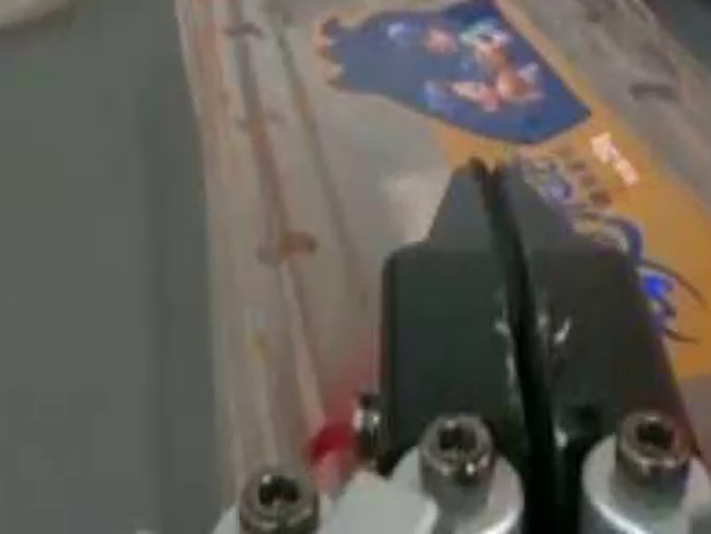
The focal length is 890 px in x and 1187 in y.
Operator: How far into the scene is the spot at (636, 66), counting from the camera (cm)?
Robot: 28.5 centimetres
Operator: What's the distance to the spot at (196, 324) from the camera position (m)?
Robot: 0.178 metres
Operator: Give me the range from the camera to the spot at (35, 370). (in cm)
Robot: 16.6 centimetres
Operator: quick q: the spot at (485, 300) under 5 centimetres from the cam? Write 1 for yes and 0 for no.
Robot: 0
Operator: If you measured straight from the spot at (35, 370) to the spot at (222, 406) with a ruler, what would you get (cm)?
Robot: 3.4 centimetres
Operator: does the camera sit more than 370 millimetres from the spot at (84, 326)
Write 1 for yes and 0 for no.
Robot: 0
